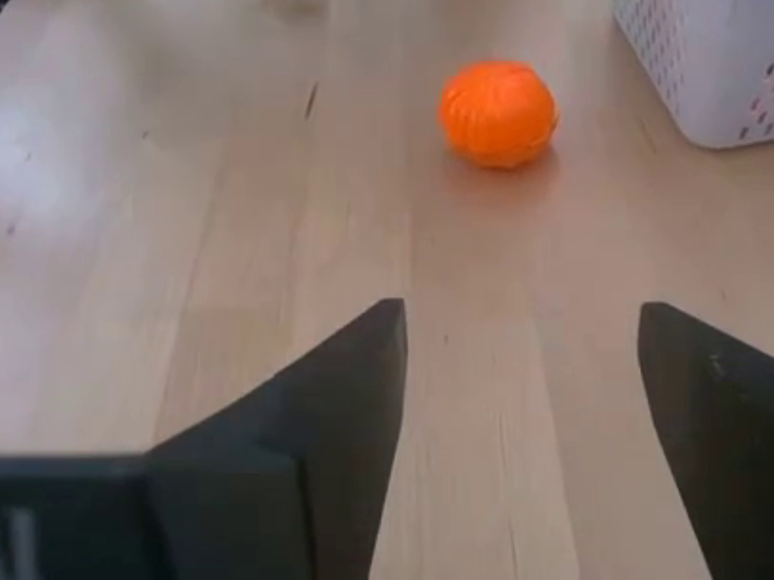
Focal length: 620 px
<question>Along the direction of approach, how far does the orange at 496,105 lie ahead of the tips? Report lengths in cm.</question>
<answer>Estimated 17.1 centimeters.</answer>
